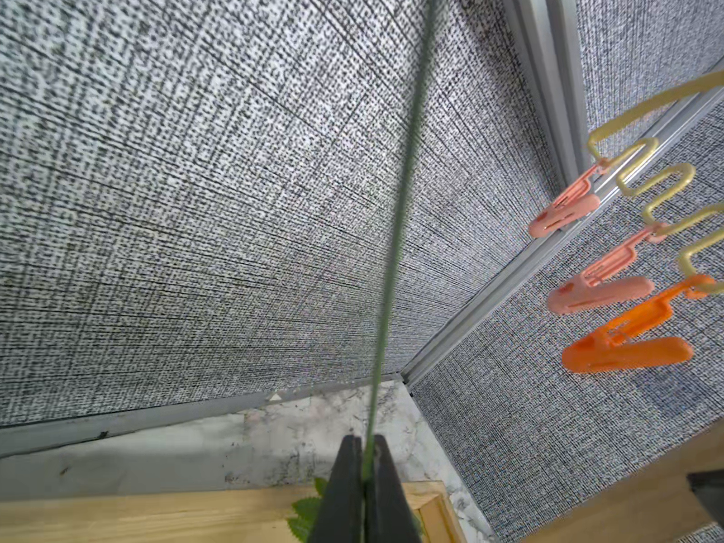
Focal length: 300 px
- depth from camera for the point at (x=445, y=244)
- Approximately 44.2 centimeters.
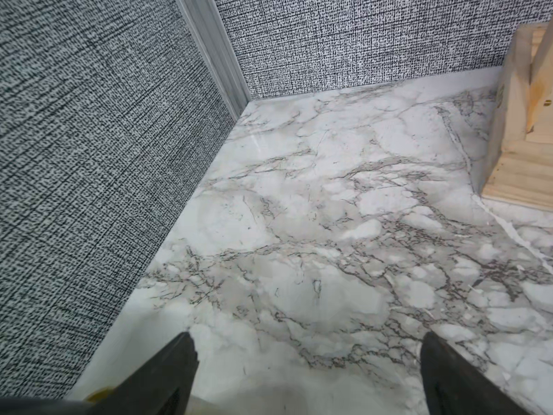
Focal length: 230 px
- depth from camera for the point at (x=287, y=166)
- Approximately 31.2 centimeters.
